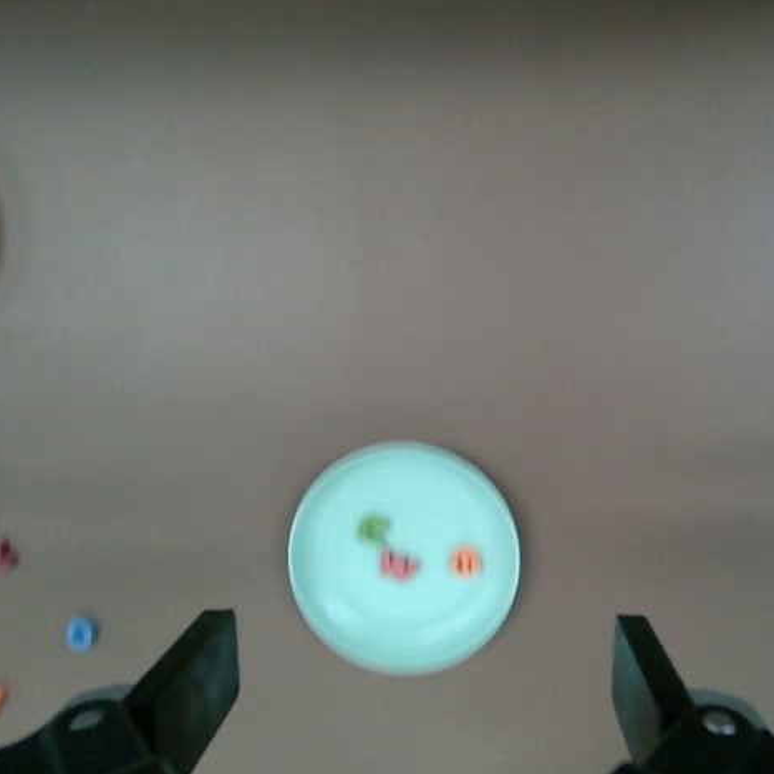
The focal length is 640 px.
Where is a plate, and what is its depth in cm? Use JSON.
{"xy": [405, 549], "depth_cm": 56.5}
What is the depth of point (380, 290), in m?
0.549
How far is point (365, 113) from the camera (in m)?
0.534
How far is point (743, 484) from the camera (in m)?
0.551
